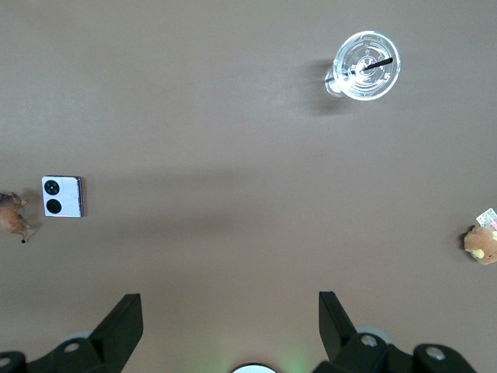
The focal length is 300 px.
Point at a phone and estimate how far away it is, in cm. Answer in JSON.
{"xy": [61, 196], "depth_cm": 61.5}
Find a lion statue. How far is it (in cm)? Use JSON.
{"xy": [12, 217], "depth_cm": 61.2}
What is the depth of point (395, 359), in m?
0.10
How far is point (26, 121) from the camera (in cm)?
60.2
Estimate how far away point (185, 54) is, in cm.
57.0
